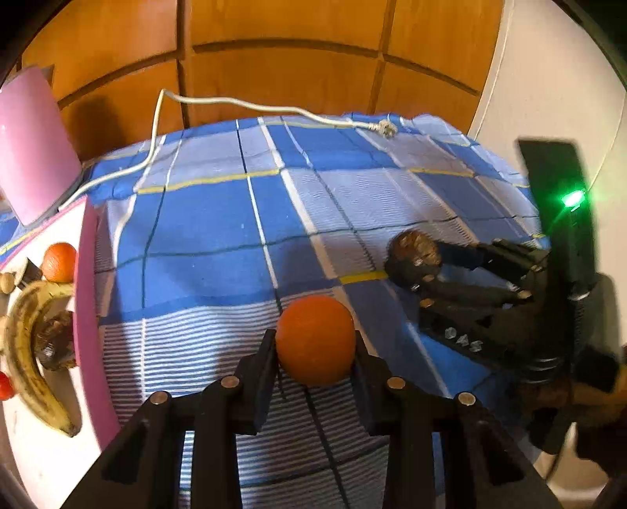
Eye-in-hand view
With respect to the orange fruit located at [316, 327], where is the blue checked cloth located at [249, 216] in depth from the camera: farther or closer?
Farther
The orange fruit located at [316, 327] doesn't move. Which direction in the frame, up or down, does the blue checked cloth located at [249, 216] have to travel to reach it?
Down
Is the width of the orange fruit located at [316, 327] shorter than 1.8 cm?
Nope
